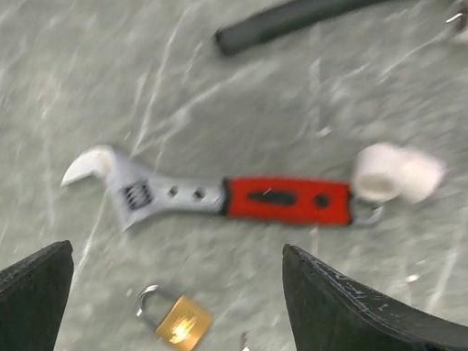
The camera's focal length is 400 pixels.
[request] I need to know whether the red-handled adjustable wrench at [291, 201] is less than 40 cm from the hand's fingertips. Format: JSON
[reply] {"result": true}
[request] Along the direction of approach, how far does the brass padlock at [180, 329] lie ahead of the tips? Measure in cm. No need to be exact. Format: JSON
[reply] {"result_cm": 4}
